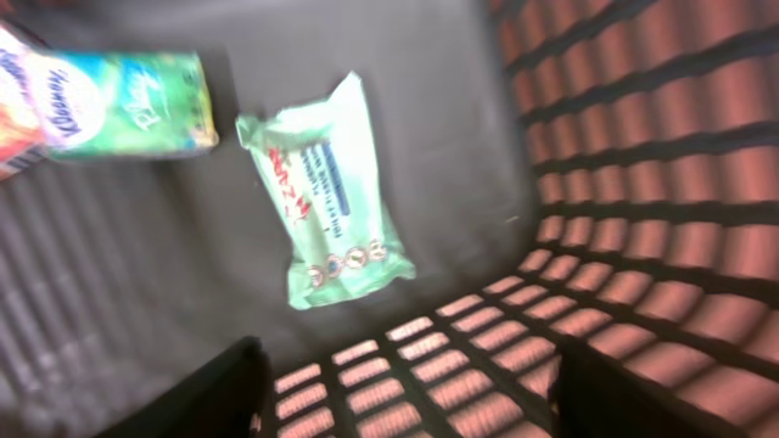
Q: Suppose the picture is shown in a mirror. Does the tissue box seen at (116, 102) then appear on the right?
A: yes
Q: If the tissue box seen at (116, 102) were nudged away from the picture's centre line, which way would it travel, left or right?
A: left
